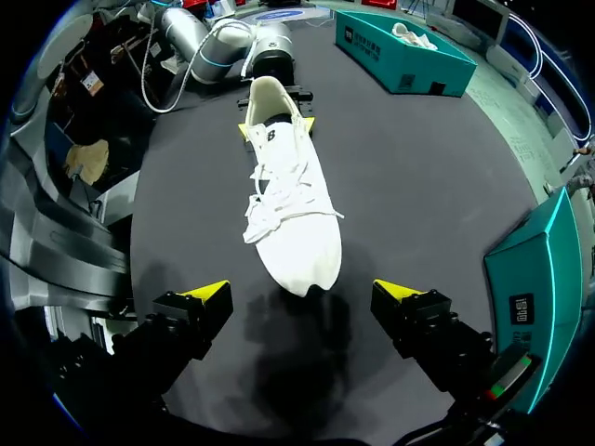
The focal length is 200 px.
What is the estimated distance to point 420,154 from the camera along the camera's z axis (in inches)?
11.84

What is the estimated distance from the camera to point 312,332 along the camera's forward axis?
0.710 feet

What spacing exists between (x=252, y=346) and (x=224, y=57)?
1.789 feet

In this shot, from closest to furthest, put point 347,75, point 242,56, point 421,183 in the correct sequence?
point 421,183 → point 242,56 → point 347,75

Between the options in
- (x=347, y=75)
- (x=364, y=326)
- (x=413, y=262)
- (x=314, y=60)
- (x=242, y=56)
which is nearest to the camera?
(x=364, y=326)

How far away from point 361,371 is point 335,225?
201 mm

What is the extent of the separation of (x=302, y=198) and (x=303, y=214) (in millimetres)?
17

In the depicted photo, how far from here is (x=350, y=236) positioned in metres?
0.259

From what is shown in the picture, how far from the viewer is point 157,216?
0.293 meters

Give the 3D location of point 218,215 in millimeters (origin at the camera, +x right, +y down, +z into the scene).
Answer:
(-127, 2, 285)

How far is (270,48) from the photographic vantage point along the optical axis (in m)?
0.286

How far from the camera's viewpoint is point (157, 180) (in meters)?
0.325

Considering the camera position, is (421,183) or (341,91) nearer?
(421,183)

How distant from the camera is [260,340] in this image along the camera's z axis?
21.5 centimetres

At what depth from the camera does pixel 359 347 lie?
20.3cm

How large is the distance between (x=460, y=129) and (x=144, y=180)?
738 millimetres

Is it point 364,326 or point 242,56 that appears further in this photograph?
point 242,56

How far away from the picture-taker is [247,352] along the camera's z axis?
0.209 m

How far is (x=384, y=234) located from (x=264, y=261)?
0.539 feet

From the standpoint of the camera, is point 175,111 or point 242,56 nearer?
point 242,56

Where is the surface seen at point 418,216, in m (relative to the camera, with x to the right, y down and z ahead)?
(0.176, 0.005, 0.260)

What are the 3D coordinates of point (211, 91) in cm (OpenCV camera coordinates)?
(-24.9, -33.7, 42.6)

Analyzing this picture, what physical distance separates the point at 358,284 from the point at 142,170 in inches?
19.58
